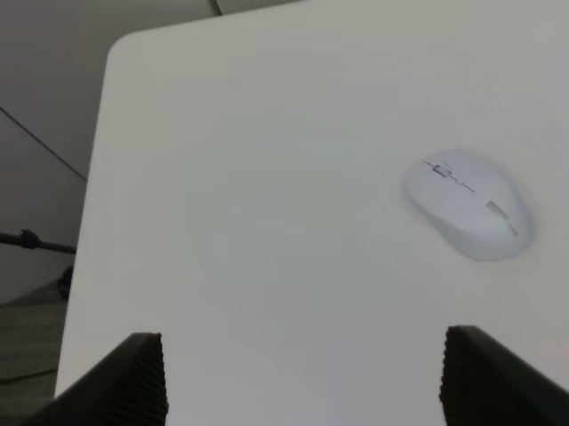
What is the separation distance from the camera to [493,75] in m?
0.468

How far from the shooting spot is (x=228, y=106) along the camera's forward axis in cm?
50.8

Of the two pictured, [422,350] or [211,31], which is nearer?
[422,350]

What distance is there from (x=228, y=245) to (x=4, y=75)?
0.421m

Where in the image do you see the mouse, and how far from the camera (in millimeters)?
[469, 204], 396 millimeters

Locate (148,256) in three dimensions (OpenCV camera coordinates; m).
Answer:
(-0.120, 0.034, 0.459)

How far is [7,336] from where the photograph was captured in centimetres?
118.2

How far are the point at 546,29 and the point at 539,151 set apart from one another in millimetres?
124

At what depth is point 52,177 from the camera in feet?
2.916

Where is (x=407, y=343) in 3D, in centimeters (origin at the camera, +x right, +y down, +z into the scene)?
(8.5, 9.2, 39.1)

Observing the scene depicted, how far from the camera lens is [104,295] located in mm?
451

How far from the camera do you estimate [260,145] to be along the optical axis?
19.04 inches

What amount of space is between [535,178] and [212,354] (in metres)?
0.285

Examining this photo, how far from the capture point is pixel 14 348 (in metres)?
1.167

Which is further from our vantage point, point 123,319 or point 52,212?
point 52,212

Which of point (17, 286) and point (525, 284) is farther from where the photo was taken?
point (17, 286)

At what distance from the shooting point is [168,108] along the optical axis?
520 millimetres

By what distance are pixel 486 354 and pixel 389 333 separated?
302 mm
